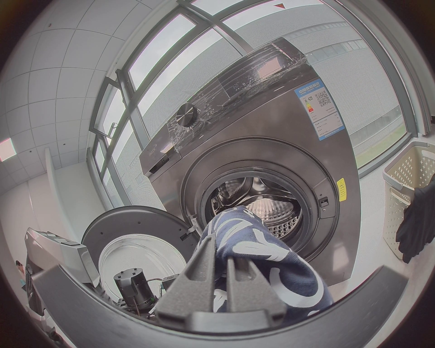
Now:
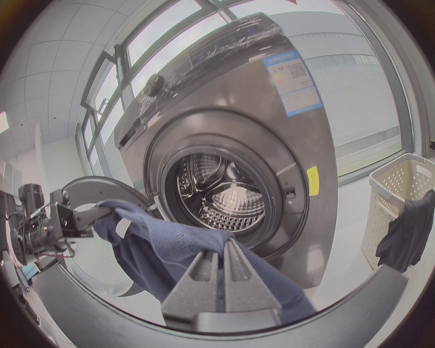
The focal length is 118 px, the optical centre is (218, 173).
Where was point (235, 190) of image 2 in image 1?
[262, 201]
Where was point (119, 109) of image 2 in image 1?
[128, 132]
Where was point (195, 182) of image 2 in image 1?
[221, 198]
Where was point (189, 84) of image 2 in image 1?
[228, 115]
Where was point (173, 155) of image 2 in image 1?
[215, 181]
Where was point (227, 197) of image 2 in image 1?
[255, 209]
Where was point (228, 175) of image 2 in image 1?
[254, 188]
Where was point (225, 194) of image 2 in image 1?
[253, 206]
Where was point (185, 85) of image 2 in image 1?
[224, 115]
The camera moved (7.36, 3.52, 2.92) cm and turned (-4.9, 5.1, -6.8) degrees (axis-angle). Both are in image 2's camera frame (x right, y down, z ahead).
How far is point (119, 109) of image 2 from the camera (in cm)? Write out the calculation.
Match in image 1: (128, 132)
Lens distortion: too large to triangulate
Depth by eye: about 135.2 cm
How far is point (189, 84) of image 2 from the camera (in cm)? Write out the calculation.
Match in image 1: (228, 115)
Lens distortion: too large to triangulate
Depth by eye: about 19.8 cm
